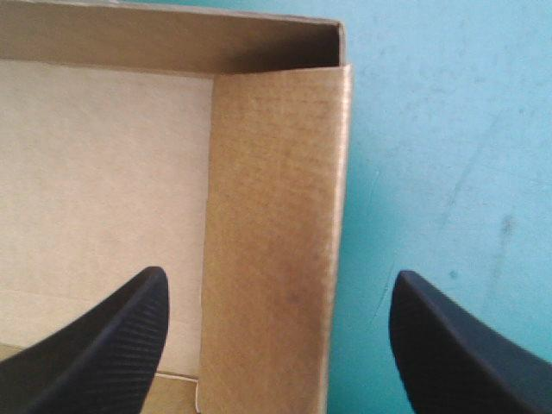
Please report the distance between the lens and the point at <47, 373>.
6.9cm

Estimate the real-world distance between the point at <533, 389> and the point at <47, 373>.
7.7cm

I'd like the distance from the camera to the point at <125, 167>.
24.7cm

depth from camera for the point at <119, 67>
23.6cm

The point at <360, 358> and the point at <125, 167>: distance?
17.3cm

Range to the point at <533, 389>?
6.7cm

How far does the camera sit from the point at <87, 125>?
24.7cm

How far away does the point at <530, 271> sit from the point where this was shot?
22.3cm

